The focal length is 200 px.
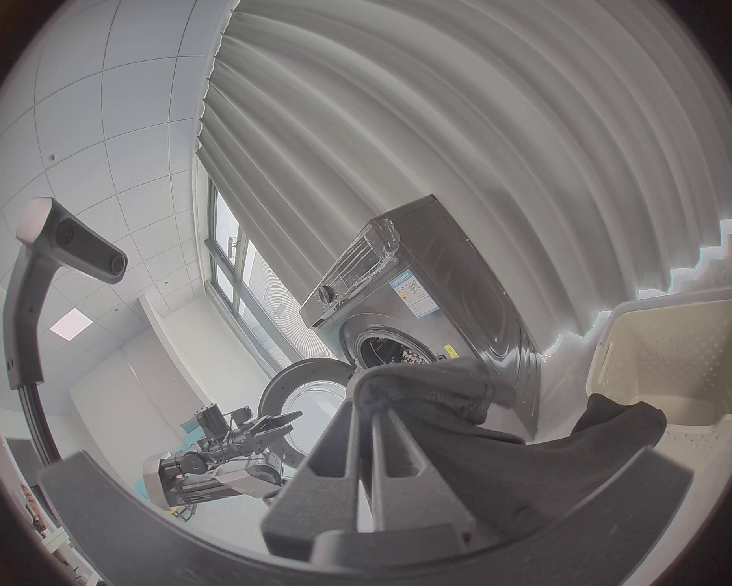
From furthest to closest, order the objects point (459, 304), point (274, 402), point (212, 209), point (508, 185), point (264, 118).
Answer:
point (212, 209) > point (264, 118) > point (274, 402) > point (508, 185) > point (459, 304)

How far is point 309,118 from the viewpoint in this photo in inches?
30.58

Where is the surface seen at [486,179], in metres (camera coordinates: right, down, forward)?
(0.410, -0.384, 0.577)

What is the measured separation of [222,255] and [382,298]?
319.7 centimetres

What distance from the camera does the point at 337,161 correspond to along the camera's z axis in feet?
2.736

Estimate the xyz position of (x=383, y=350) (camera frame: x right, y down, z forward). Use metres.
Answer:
(0.072, 0.236, 0.820)

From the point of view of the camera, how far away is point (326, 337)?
0.800 metres

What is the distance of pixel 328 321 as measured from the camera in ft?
2.347

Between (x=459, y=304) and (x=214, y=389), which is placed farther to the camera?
(x=214, y=389)

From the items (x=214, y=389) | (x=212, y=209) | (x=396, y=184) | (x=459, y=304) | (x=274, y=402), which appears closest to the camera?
(x=459, y=304)

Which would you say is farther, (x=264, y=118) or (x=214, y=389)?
(x=214, y=389)

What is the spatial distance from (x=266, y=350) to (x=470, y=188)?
13.126 ft

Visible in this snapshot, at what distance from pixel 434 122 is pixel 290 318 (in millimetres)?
2581

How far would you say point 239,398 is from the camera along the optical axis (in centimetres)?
304.2

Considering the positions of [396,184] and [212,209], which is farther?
[212,209]

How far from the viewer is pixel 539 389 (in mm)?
577

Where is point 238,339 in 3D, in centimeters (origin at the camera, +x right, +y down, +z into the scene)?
(-244.8, 89.3, 348.6)

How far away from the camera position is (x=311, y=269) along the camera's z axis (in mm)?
1290

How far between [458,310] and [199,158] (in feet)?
8.156

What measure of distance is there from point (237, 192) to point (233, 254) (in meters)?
1.382

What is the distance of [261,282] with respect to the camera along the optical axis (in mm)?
2517

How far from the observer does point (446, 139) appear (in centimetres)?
57.8

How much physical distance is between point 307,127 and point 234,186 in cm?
88.8
